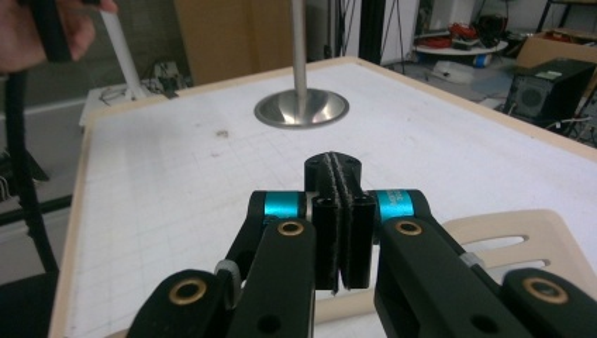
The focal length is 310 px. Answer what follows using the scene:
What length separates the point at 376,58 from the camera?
4.763 ft

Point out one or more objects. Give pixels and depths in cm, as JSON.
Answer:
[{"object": "spatula blade", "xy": [525, 244], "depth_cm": 19.4}]

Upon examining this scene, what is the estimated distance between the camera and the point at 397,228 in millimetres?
66

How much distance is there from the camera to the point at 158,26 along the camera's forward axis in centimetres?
227.2

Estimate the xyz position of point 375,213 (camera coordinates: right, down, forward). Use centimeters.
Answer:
(1.8, 1.1, 7.3)

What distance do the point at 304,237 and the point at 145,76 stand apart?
8.853ft

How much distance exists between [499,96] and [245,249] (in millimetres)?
2472

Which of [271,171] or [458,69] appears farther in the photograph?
[458,69]

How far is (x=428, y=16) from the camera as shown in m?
2.759

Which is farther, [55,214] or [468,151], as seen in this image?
[55,214]

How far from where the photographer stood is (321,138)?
0.399 meters

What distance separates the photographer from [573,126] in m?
1.314

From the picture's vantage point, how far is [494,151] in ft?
1.161

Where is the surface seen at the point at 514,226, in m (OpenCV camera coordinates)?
(0.142, 0.038, 0.199)

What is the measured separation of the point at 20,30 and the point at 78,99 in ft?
7.906

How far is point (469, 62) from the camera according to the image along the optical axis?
2611 millimetres

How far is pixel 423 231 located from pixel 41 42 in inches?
17.18

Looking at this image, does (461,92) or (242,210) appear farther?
(461,92)
